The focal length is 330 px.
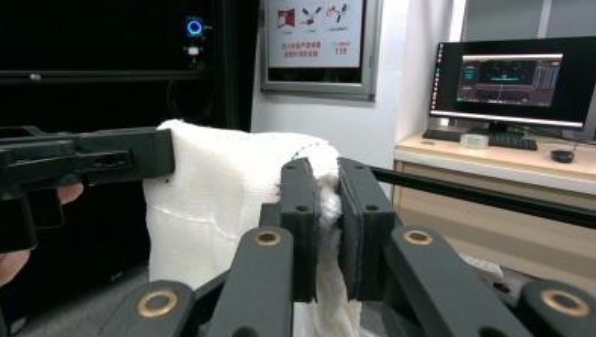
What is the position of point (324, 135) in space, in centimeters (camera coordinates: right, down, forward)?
(12.4, -15.7, 155.3)

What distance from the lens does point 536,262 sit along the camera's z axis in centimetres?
119.6

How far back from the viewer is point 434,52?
156.2cm

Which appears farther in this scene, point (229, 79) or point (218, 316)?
point (229, 79)

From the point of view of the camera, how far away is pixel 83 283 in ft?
4.845

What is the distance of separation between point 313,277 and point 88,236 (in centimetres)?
166.1

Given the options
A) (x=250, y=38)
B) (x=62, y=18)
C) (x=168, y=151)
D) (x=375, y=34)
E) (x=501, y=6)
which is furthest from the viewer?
(x=501, y=6)

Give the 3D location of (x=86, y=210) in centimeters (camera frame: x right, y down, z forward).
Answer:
(-90.6, 18.2, 139.0)

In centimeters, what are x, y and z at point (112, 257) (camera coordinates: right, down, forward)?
(-88.3, 42.5, 154.8)

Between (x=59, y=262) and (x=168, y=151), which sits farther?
(x=59, y=262)

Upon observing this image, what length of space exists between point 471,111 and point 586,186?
0.629m

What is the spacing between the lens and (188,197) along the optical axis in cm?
16.9

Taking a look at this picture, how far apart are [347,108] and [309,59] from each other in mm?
290

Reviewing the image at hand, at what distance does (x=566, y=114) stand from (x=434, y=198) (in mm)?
625

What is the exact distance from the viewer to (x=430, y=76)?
1568mm

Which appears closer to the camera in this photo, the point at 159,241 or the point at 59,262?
the point at 159,241

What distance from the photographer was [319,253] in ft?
0.321

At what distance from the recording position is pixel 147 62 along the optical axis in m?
1.314

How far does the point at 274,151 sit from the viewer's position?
0.458 feet

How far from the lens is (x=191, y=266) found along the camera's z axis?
0.575ft

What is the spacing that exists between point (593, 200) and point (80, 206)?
1.861m

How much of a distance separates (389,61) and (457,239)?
0.776 meters

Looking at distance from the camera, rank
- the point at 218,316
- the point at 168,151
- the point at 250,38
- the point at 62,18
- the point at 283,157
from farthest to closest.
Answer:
the point at 250,38 → the point at 62,18 → the point at 168,151 → the point at 283,157 → the point at 218,316
